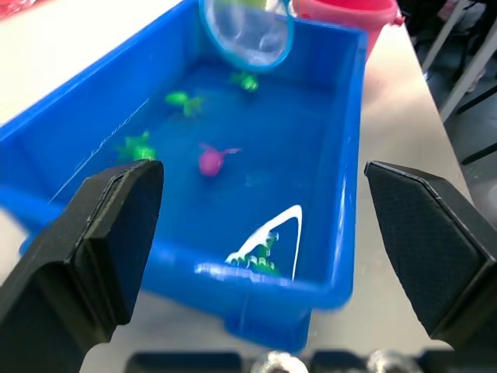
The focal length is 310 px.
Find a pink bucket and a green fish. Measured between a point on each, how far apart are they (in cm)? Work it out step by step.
Pink bucket: at (356, 12), depth ≈ 29.5 cm
Green fish: at (178, 99), depth ≈ 29.1 cm
Gap across the image ≈ 19.3 cm
Depth gap = 29.5 - 29.1 = 0.4 cm
Total distance = √(gap across the image² + depth gap²) = √(19.3² + 0.4²) = 19.3 cm
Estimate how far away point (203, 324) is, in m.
0.17
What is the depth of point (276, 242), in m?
0.20
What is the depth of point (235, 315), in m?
0.16
